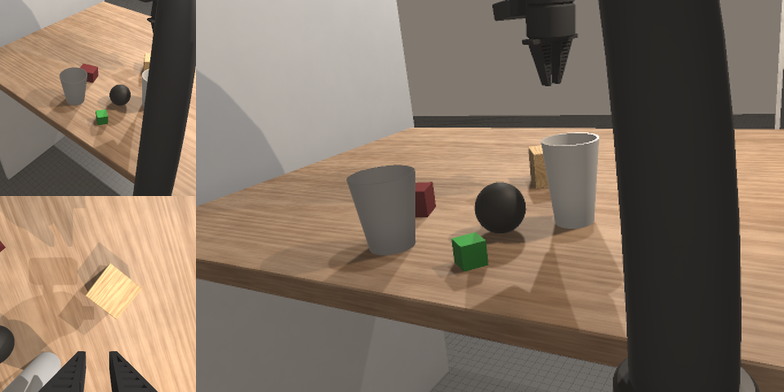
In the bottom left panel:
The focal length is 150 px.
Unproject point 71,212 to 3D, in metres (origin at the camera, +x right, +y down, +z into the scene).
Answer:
(-0.043, -0.131, 0.230)

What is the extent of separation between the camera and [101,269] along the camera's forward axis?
0.242 metres

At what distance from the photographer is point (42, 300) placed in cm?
24.7

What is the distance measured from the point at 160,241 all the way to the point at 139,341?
17.1 cm

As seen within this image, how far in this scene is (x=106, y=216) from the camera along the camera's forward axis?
232 millimetres

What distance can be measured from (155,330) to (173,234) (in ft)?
0.532

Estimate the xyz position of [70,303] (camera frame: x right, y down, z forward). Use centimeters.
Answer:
(-4.8, 1.6, 24.8)

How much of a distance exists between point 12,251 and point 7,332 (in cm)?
13.1

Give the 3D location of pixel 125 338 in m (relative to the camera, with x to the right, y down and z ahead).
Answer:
(0.048, 0.078, 0.256)

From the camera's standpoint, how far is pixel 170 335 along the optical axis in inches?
10.08

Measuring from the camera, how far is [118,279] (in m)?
0.190

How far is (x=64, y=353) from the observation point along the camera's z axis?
0.259 meters

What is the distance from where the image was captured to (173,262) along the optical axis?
24.1 centimetres

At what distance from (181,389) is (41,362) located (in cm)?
25.4

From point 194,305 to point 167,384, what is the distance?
5.93 inches

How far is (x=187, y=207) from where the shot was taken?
231mm

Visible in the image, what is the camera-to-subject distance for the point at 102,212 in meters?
0.231
